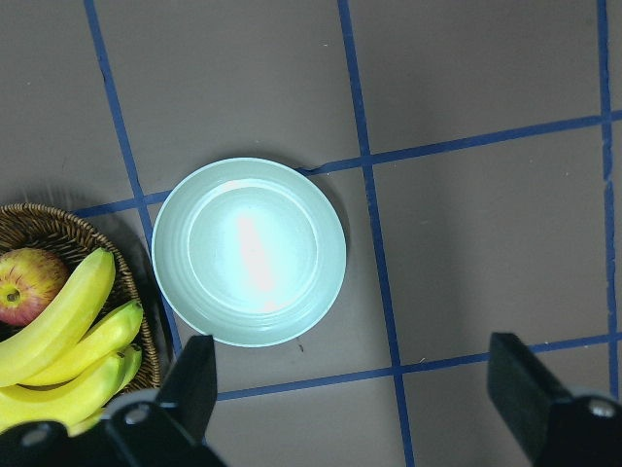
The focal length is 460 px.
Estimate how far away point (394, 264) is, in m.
0.482
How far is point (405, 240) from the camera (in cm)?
47.6
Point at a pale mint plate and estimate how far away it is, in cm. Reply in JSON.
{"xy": [249, 242], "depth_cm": 47.3}
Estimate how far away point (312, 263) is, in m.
0.473
